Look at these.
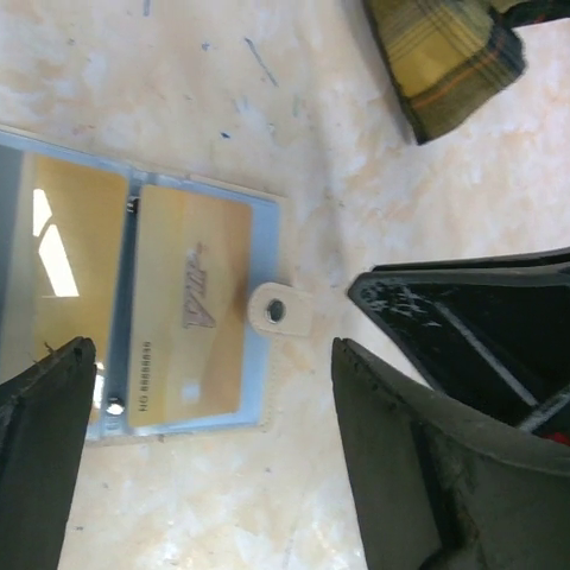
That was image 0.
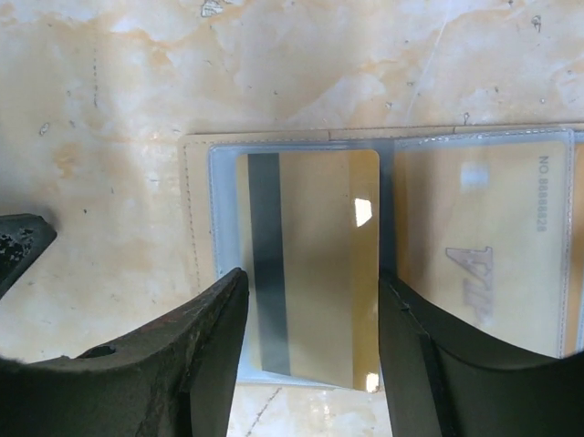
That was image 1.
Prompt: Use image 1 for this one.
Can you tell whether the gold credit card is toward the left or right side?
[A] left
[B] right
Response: B

